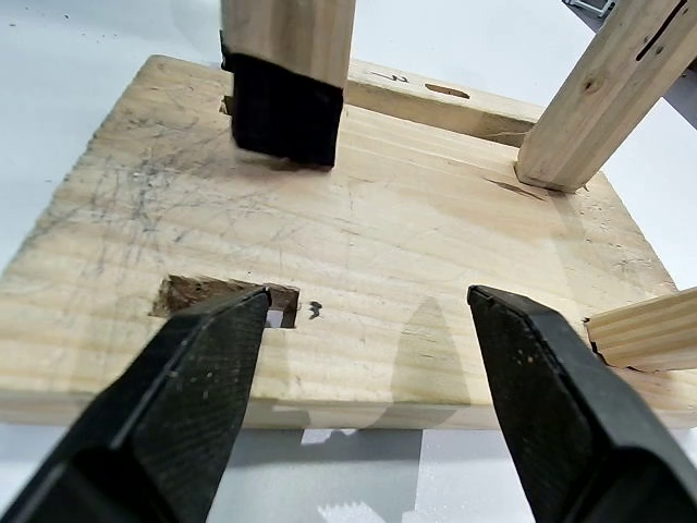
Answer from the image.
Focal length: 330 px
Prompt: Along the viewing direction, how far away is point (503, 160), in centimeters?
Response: about 20.1 cm

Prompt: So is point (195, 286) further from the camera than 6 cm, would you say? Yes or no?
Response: yes

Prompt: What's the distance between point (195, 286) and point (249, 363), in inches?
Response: about 1.4 in

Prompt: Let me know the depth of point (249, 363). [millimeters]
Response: about 87 mm

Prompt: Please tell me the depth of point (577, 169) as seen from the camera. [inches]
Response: about 7.3 in

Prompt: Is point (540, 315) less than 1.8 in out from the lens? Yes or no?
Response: no

